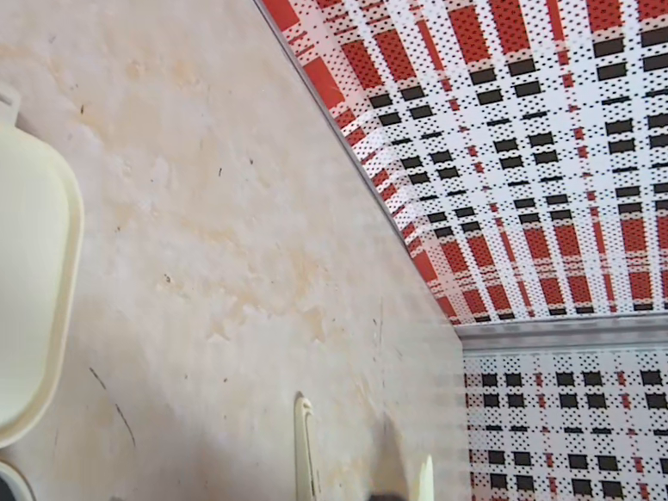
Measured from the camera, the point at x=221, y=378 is 35.1 centimetres away.
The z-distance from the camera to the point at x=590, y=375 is 100.0 centimetres.
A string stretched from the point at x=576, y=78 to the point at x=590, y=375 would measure 50.8 centimetres.
